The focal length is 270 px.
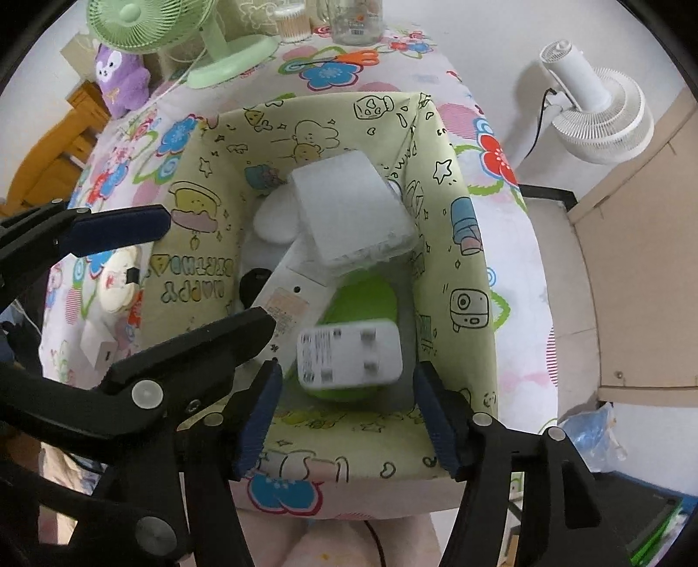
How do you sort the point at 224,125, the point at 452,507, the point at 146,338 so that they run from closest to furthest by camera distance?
1. the point at 146,338
2. the point at 224,125
3. the point at 452,507

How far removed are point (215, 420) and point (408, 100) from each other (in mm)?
181

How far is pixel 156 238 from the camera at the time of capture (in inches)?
4.30

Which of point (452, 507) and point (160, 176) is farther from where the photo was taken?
point (160, 176)

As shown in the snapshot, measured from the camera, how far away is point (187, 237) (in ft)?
0.432

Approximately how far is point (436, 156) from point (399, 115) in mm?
47

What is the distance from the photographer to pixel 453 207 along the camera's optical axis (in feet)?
0.346

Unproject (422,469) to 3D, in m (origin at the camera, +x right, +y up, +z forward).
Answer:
(0.028, -0.064, 0.083)

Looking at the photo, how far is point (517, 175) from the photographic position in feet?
2.740

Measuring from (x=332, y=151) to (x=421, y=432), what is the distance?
17.8cm

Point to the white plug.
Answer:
(349,353)

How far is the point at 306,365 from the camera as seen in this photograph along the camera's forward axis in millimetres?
148

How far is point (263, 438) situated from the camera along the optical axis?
82 mm

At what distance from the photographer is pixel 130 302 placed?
0.687 feet

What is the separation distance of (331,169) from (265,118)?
5.5 centimetres

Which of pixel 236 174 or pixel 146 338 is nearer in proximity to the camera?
pixel 146 338

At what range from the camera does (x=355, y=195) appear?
0.146 meters

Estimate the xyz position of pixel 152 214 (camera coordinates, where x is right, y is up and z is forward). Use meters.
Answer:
(-0.093, 0.040, 0.100)
